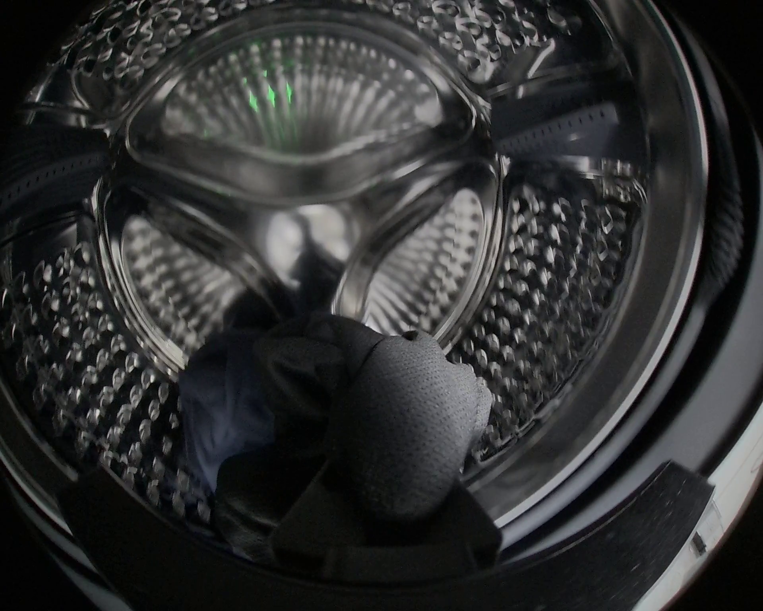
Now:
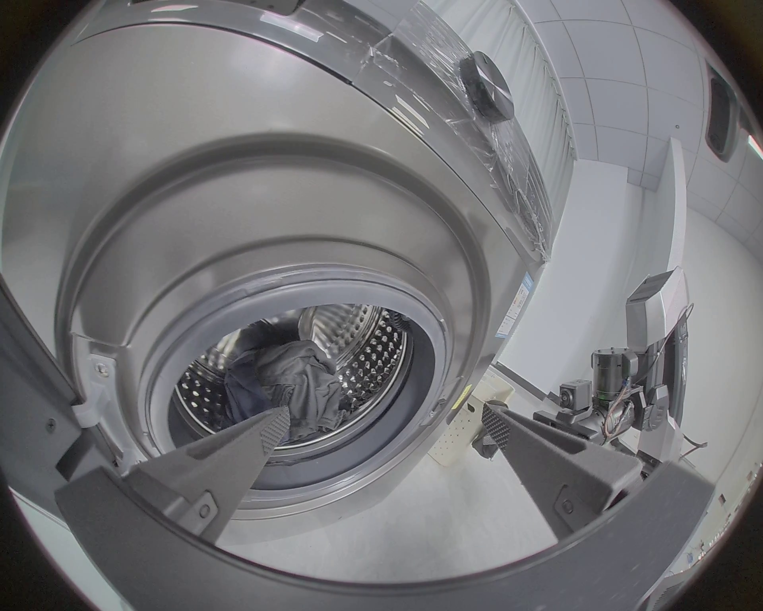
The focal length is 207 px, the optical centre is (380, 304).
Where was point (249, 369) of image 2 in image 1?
[218, 372]
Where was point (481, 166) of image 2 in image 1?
out of view
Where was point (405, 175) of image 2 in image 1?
out of view
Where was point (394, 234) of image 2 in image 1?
out of view
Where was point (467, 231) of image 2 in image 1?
out of view
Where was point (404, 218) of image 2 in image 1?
out of view
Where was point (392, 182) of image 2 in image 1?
out of view
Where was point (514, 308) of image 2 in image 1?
out of view
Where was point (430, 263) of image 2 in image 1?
out of view
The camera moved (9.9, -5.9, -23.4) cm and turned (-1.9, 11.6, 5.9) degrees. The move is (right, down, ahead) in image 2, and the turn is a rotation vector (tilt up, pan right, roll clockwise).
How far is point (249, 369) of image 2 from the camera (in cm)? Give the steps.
Same point in image 1: (218, 372)
Lens distortion: too large to triangulate
Depth: about 34.6 cm
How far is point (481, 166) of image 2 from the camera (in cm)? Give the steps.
Same point in image 1: out of view, so can't triangulate
Depth: about 13.5 cm
